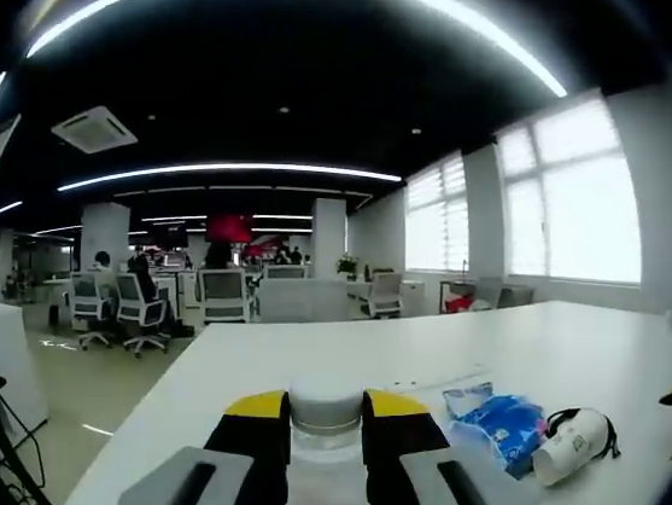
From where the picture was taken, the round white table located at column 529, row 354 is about 0.52 metres away.
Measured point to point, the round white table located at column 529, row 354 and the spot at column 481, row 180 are 2.98 metres apart.
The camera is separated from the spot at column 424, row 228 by 4.31 metres.
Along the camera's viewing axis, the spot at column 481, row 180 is 2.87 metres out.
